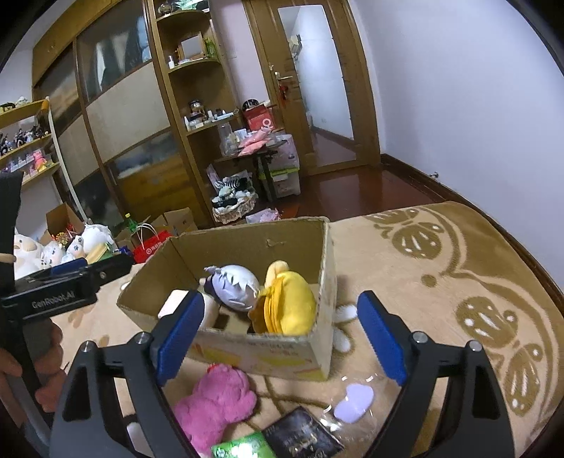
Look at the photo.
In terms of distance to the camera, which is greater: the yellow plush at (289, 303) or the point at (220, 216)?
the point at (220, 216)
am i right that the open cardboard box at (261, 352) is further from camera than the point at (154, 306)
nope
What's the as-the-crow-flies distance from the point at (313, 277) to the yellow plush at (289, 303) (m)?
0.102 meters
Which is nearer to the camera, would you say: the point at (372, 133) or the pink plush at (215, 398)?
the pink plush at (215, 398)
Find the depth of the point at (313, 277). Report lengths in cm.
29.3 centimeters
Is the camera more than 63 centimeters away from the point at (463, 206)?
nope
